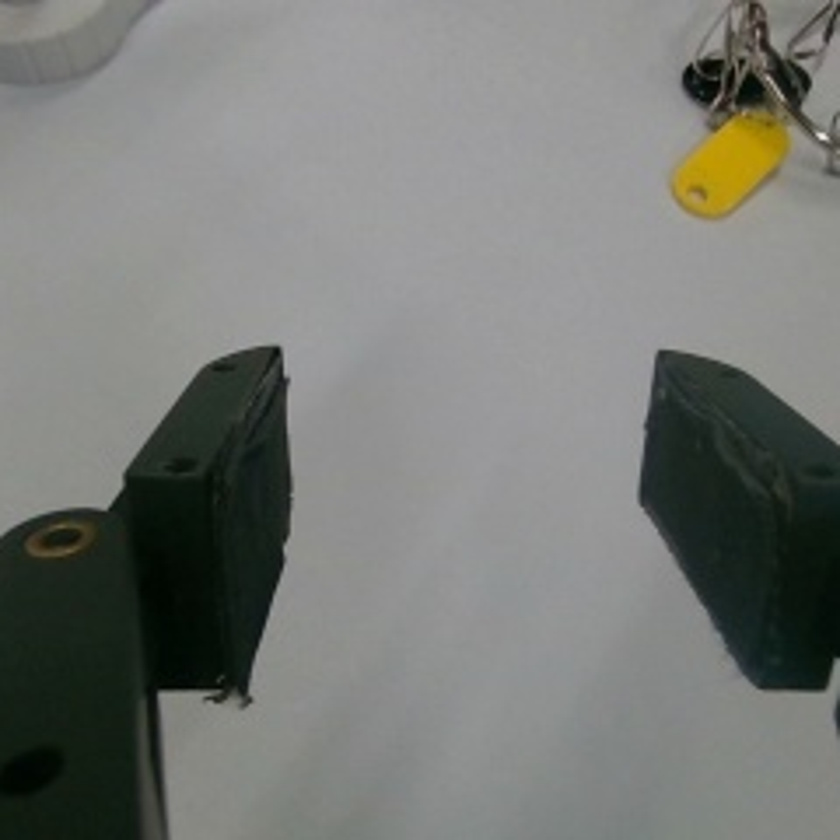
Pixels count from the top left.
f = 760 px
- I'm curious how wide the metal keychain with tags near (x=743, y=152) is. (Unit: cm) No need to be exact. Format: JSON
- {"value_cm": 2}
